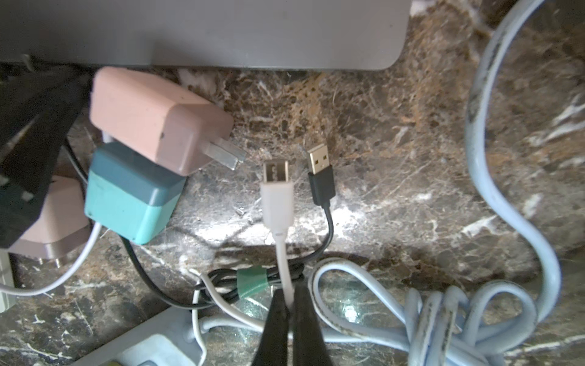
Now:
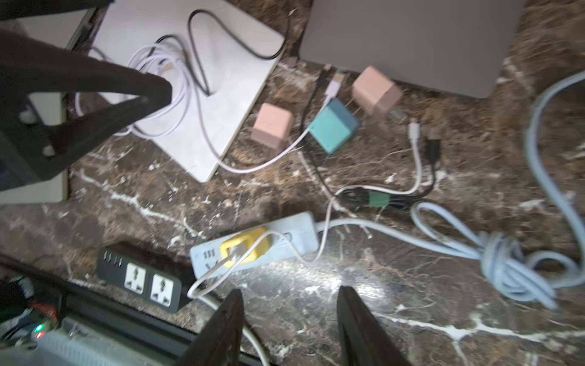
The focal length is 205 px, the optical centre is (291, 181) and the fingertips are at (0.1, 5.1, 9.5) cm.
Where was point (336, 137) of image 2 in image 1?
[139, 221]
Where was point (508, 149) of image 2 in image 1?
[440, 150]
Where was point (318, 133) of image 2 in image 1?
[106, 222]
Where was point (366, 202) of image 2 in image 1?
[236, 294]
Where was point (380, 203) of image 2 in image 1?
[254, 290]
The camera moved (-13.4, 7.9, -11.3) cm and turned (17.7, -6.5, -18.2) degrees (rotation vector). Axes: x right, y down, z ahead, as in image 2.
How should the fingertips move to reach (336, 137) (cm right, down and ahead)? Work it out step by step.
Same point in image 1: (139, 221)
Lens distortion: small
Corrected for the turn = (139, 221) rotated by (-17.7, 6.5, 18.2) degrees = (148, 237)
Parallax in x = 148 - 336 = -188 px
Pixels from centre = 148 - 291 = -143 px
Depth = (focal length * move right - pixels from centre * move ahead) / parallax = (205 * (-13.4) - (-143) * (-11.3)) / (-188) = (-2747 - 1615.9) / (-188) = -4362.9 / (-188) = 23.2 cm
Right of the camera ≈ 5.1 cm
Down from the camera ≈ -4.7 cm
From the fingertips = (right, down, depth) - fingertips = (5.1, -4.7, 23.2) - (0.1, 5.1, 9.5) = (5.0, -9.8, 13.7) cm
Would closing now pinch that exact spot? no
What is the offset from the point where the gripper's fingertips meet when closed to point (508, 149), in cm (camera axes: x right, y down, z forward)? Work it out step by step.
Same point in image 1: (440, 150)
Lens distortion: small
Corrected for the turn = (440, 150) rotated by (-17.7, 6.5, 18.2) degrees = (478, 272)
Parallax in y = 272 - 149 = 123 px
Pixels from centre = 272 - 181 = 91 px
Depth = (focal length * move down - pixels from centre * move ahead) / parallax = (205 * 7.9 - 91 * (-11.3)) / 123 = (1619.5 - (-1028.3)) / 123 = 2647.8 / 123 = 21.5 cm
Right of the camera ≈ 22.8 cm
Down from the camera ≈ -3.2 cm
From the fingertips = (right, down, depth) - fingertips = (22.8, -3.2, 21.5) - (0.1, 5.1, 9.5) = (22.7, -8.3, 12.0) cm
Would closing now pinch that exact spot? no
